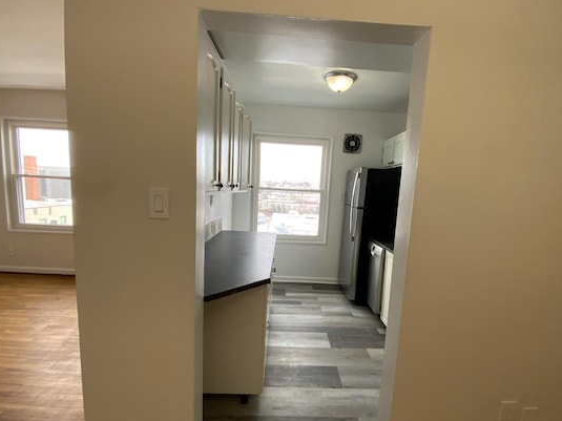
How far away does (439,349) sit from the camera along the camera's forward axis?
1250 millimetres

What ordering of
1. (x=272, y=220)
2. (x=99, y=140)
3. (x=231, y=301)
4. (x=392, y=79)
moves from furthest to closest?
(x=272, y=220)
(x=392, y=79)
(x=231, y=301)
(x=99, y=140)

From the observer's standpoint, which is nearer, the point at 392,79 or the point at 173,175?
the point at 173,175

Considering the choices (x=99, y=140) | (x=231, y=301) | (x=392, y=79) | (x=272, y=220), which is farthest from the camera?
(x=272, y=220)

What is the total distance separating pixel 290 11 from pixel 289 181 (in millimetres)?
3079

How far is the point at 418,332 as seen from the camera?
123 cm

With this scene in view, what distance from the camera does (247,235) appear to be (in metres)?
3.30

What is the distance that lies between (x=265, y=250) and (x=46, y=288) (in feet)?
10.3

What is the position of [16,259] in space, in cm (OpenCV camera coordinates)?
(-375, 72, 424)

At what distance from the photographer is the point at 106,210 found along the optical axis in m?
1.20

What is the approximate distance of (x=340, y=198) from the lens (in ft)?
13.6

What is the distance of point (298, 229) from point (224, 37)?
2.95 metres

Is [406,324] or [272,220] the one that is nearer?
[406,324]

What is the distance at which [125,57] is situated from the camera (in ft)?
3.75

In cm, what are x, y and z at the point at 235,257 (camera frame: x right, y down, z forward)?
(-35, 38, 226)

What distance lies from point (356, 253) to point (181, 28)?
9.56 feet

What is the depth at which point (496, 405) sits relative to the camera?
129cm

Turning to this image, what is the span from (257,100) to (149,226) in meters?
3.06

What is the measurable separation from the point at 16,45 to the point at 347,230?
3776 mm

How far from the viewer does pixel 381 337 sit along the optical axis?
2.72m

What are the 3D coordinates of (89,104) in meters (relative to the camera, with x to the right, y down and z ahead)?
(-0.73, -0.40, 1.16)

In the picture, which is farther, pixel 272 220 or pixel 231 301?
pixel 272 220

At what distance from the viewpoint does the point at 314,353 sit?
244cm
